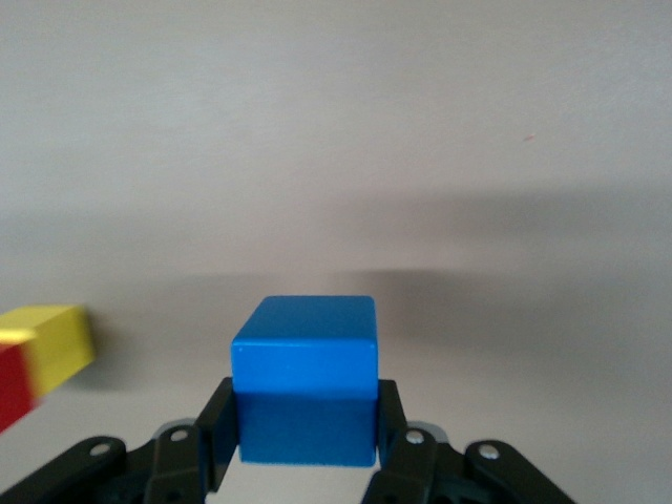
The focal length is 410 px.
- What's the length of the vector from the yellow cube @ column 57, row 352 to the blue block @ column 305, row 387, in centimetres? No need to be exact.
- Roughly 24 centimetres in a straight line.
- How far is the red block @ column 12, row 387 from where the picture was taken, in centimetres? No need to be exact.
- Depth: 25 centimetres.
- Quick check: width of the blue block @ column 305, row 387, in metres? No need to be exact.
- About 0.05 metres, judging by the image.
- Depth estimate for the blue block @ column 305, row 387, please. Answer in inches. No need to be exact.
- Roughly 5 inches.
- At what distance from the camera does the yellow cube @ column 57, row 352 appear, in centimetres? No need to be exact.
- Its depth is about 29 centimetres.
